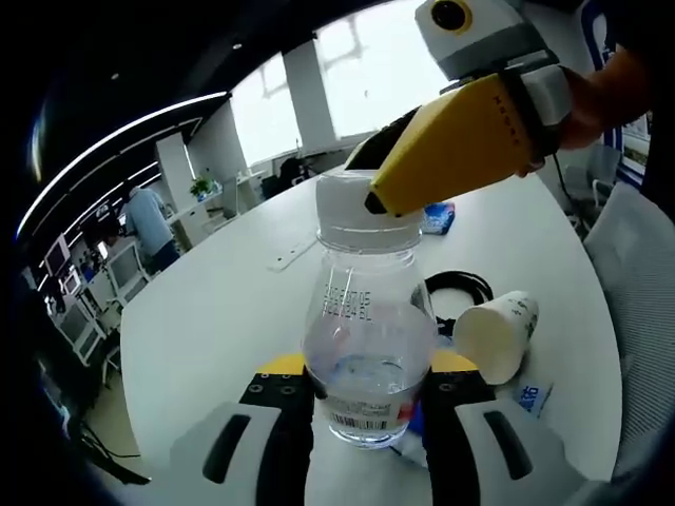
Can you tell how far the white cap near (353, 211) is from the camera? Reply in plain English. I'd estimate 60mm.
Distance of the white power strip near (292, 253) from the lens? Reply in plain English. Estimated at 473mm.
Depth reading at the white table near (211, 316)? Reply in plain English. The white table near (211, 316) sits about 340mm away.
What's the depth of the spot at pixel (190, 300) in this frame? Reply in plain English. Around 402mm.
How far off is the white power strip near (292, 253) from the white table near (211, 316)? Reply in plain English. Straight line: 221mm.
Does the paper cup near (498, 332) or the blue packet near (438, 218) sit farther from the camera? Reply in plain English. The more distant is the blue packet.
